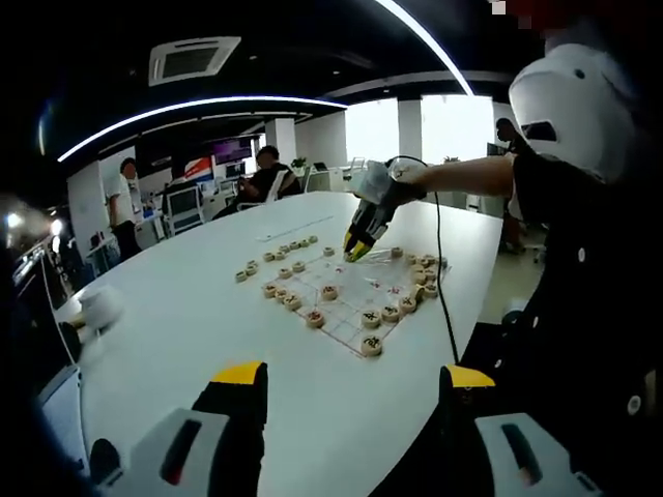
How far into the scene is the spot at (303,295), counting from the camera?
0.37 m
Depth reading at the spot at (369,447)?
0.14 m
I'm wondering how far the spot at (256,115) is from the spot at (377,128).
3.08 m
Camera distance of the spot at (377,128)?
4.33 m
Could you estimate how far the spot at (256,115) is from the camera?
4.19 m
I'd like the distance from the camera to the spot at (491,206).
2.04 m
